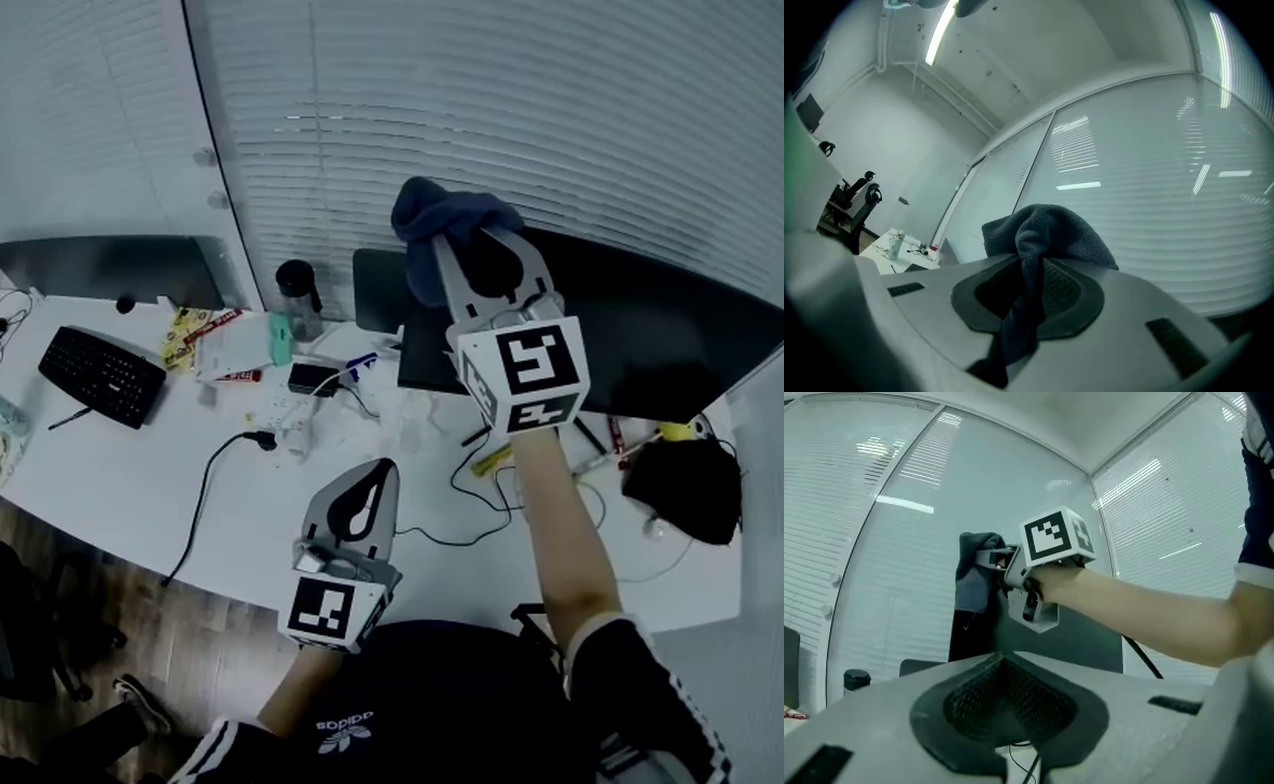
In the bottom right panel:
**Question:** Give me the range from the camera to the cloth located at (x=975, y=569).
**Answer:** 28.8 cm

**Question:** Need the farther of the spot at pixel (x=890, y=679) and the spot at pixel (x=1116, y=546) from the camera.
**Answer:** The spot at pixel (x=1116, y=546)

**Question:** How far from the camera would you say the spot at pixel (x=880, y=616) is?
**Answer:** 35.0 cm

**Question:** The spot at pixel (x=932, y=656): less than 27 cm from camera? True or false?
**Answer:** False

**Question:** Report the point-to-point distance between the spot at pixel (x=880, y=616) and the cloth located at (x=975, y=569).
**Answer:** 35.1 cm

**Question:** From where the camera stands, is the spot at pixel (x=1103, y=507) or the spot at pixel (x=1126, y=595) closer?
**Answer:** The spot at pixel (x=1126, y=595)

